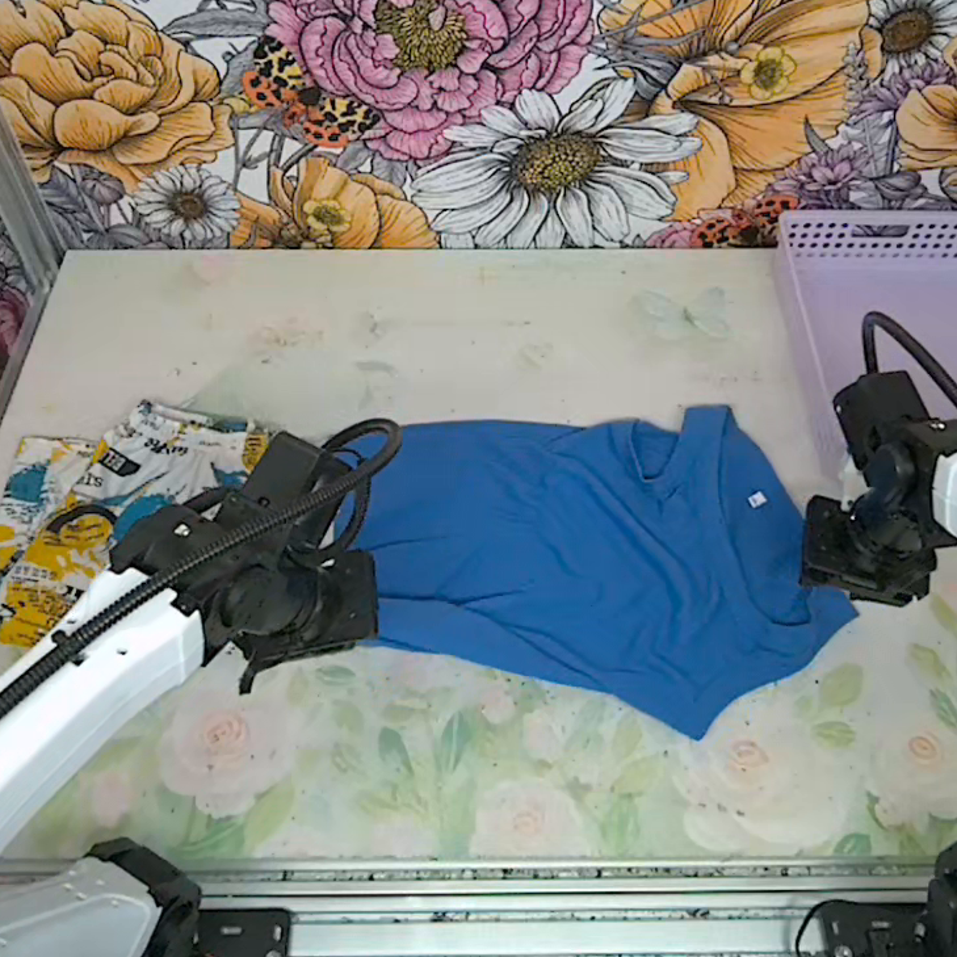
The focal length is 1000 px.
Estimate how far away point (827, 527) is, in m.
0.838
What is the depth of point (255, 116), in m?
1.117
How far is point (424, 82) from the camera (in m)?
1.087
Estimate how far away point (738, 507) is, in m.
1.003
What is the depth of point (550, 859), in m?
0.813
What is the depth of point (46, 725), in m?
0.472
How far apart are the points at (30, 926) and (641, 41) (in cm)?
91.3
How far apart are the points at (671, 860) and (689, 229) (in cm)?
73.0
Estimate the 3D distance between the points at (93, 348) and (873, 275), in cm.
92.6
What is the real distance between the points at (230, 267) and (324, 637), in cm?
64.6
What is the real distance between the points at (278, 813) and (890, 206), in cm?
96.4
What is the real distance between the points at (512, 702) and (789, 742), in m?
0.243
